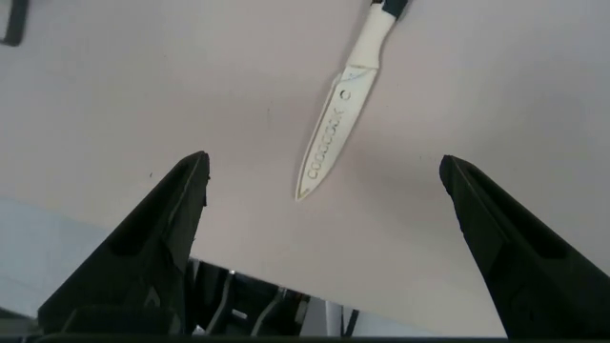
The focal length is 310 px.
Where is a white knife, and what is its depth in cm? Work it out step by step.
Position in the image: (335, 129)
Endpoints: (330, 90), (363, 105)
Size in pixels = √((363 - 330)² + (105 - 90)²) = 36 px
Real size ≈ 2.9 cm
Depth = focal length · real size / size in pixels = 310 · 2.9 / 36 = 25.0 cm
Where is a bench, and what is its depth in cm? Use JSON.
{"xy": [143, 86], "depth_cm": 27.9}
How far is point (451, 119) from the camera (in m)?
0.236
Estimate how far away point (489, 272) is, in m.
0.092
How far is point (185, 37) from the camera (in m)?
0.272
